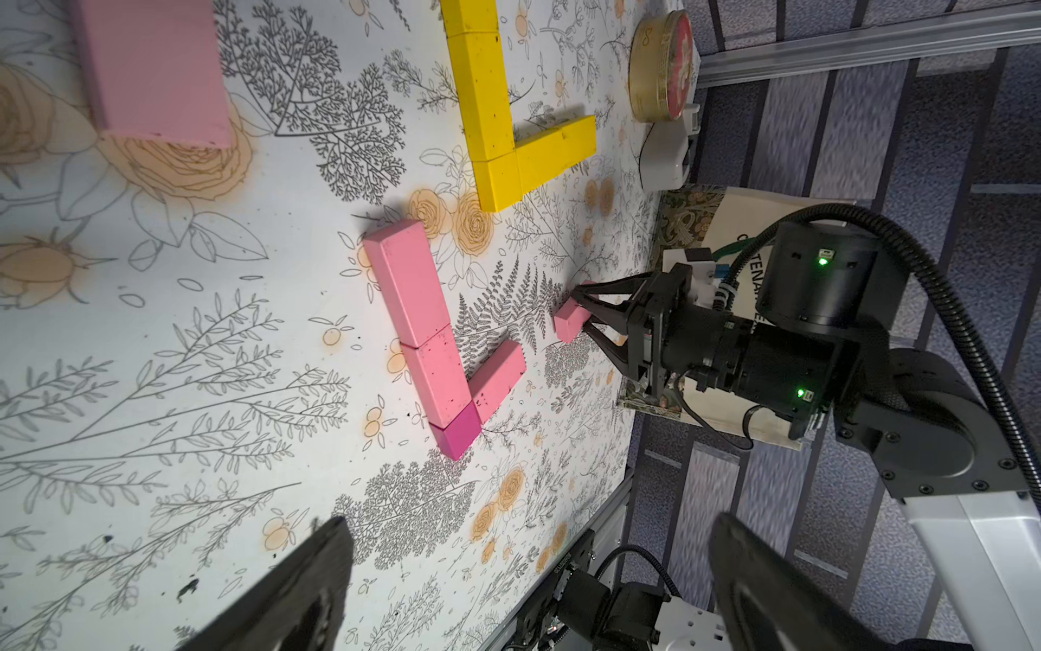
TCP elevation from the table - 13.2 centimetres.
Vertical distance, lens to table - 17.4 centimetres.
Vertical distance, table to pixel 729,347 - 15.2 centimetres.
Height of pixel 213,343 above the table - 0.0 centimetres.
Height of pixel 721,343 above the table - 14.6 centimetres.
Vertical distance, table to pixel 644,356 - 9.3 centimetres.
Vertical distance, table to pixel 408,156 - 0.0 centimetres.
